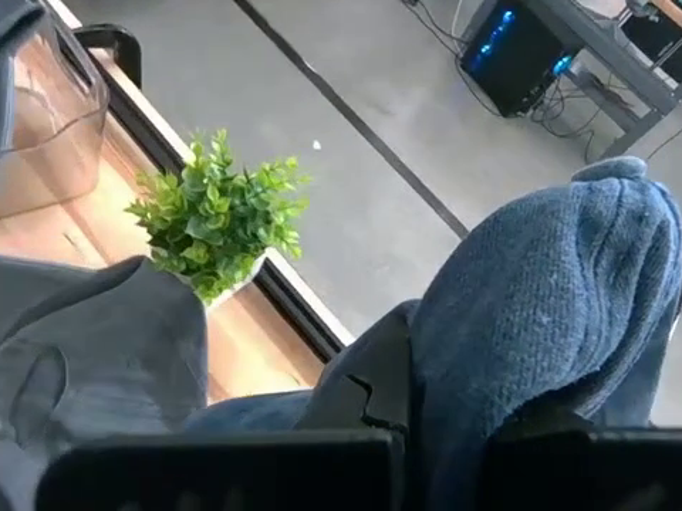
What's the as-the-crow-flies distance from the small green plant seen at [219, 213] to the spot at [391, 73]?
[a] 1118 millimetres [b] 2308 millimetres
[b] 2308 millimetres
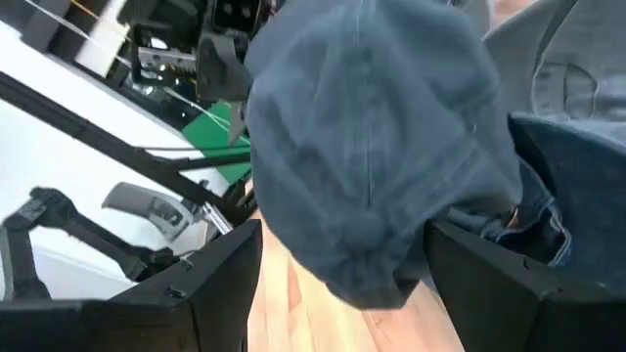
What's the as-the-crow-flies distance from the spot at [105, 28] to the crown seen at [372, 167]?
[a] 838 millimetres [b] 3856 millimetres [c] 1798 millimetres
[b] 3856 millimetres
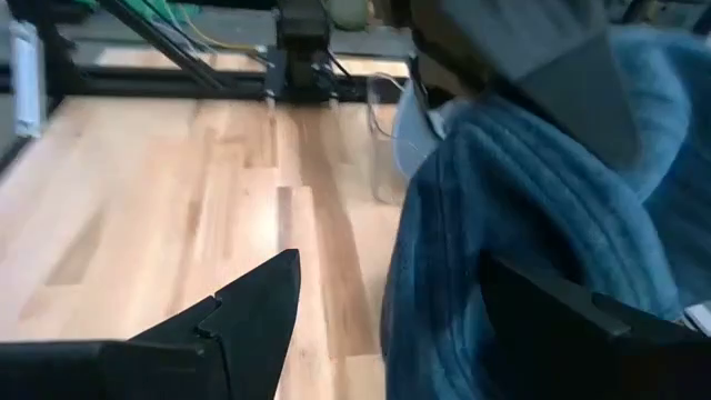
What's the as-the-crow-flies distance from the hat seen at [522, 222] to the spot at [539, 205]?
8 millimetres.
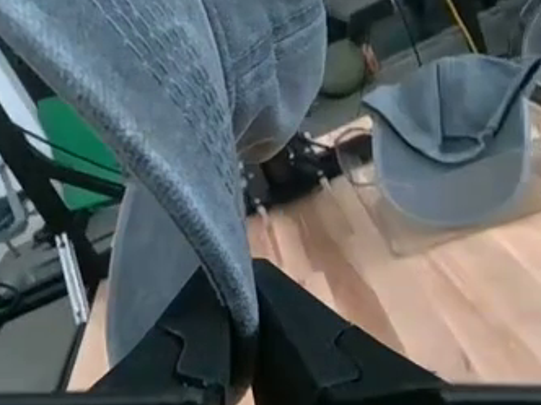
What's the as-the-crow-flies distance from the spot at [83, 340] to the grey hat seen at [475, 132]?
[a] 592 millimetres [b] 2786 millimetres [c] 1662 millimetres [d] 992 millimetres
[a] 592 millimetres
